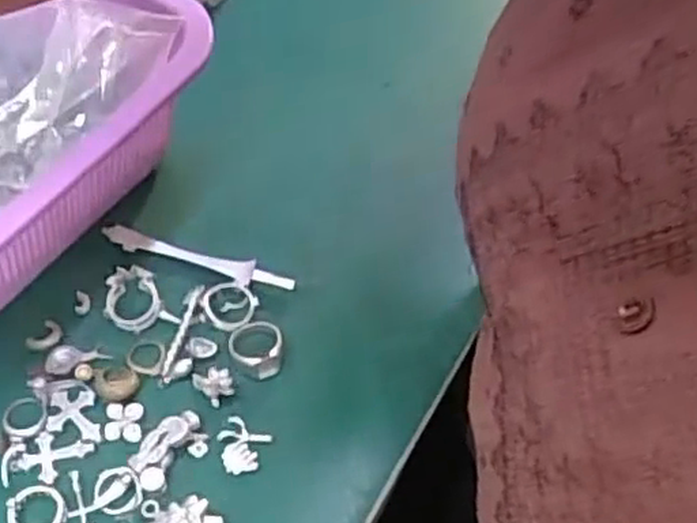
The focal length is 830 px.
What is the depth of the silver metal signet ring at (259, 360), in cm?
37.7
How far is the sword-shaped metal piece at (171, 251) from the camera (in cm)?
40.5
